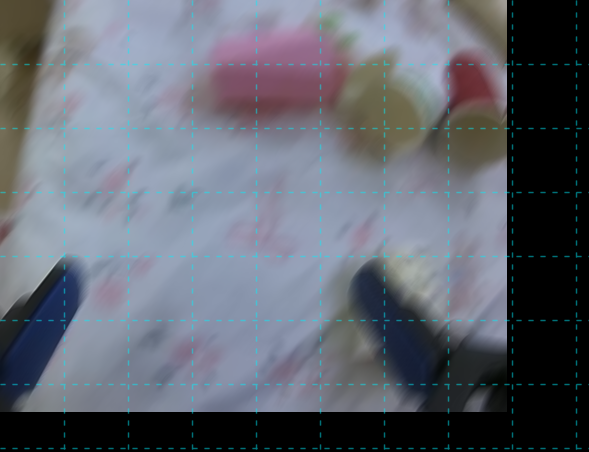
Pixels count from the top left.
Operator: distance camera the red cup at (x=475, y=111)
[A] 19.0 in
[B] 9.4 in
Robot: B
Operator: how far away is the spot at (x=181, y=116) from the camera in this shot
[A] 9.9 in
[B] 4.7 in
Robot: A
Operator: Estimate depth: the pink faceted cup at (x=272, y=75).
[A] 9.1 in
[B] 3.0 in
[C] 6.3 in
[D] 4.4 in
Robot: A
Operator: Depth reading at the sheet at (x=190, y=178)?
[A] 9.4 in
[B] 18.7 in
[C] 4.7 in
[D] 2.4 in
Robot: A
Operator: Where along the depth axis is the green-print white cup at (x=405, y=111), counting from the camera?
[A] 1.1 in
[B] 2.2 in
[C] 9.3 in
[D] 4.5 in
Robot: C
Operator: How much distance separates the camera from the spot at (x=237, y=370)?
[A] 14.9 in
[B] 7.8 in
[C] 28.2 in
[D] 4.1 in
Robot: B
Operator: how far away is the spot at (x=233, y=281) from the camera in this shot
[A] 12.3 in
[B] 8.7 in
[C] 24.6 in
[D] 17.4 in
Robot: B
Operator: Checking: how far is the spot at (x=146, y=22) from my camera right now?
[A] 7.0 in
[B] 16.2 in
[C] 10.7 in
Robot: C
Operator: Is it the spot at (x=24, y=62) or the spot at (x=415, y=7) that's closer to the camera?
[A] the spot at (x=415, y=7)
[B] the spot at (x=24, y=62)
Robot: A
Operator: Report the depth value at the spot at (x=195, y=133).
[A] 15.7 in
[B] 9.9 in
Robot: B
